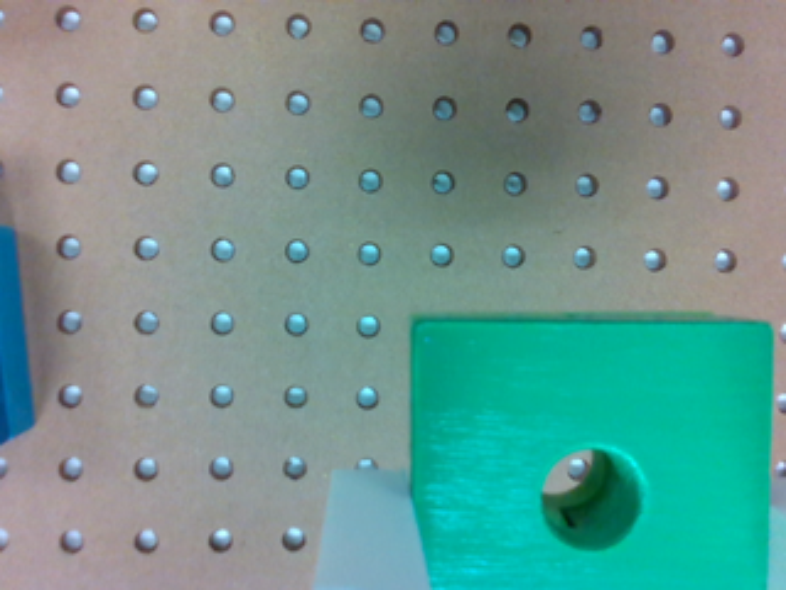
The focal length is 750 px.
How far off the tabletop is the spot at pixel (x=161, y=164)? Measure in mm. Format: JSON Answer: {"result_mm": 0}
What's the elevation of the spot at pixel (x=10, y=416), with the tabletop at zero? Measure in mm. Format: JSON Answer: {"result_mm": 17}
